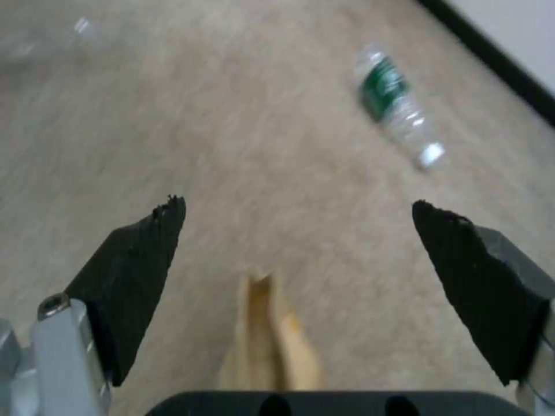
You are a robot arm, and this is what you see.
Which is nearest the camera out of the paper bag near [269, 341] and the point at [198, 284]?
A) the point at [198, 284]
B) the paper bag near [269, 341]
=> B
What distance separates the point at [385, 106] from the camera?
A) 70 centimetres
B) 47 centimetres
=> B
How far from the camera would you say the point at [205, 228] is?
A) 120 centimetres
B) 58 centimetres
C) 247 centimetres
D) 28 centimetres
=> D
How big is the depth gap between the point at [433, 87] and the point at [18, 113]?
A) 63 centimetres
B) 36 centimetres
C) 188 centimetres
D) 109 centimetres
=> B
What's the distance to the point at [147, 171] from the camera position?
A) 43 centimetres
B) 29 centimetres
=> B
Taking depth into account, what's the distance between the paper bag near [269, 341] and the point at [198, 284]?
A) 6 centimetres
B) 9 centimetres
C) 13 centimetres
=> B
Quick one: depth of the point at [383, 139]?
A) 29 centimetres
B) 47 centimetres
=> B
